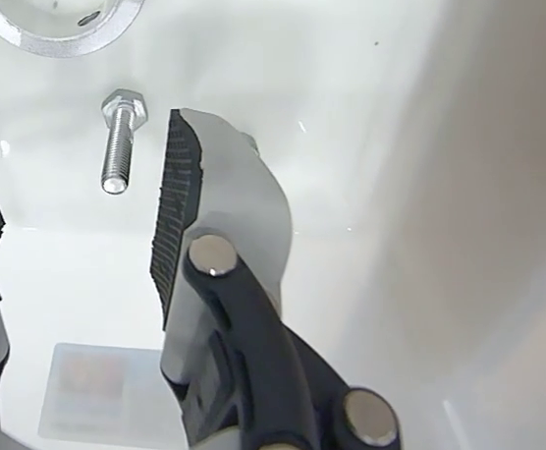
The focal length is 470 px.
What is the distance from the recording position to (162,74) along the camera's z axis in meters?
0.141

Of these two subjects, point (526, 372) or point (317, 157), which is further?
point (317, 157)

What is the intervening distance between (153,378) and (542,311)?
0.338 ft

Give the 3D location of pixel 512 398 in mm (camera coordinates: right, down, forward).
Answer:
(55, 41, 138)

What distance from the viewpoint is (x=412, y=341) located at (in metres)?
0.176

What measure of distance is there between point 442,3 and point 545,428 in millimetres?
105

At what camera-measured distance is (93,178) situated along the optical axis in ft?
0.548

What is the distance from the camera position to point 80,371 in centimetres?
14.7

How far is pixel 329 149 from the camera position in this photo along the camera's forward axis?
17.2 cm

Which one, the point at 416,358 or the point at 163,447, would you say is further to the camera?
the point at 416,358

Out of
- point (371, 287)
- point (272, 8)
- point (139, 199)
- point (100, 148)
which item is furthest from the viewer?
point (371, 287)

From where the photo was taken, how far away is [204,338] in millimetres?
85

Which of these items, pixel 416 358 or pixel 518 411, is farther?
pixel 416 358

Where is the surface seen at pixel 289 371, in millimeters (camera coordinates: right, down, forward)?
(1, 22, 78)

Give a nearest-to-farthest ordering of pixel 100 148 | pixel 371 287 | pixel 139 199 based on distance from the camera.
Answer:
pixel 100 148
pixel 139 199
pixel 371 287

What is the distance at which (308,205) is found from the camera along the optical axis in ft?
0.623

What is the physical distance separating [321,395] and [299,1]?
0.329 ft

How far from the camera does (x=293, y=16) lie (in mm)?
135

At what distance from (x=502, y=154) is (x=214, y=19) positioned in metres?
0.082

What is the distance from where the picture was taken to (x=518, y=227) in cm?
13.1

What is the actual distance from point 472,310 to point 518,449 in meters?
0.033

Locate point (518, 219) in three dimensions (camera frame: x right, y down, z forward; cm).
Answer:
(5.5, -0.2, 13.1)

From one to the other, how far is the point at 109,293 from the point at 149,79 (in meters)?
0.101
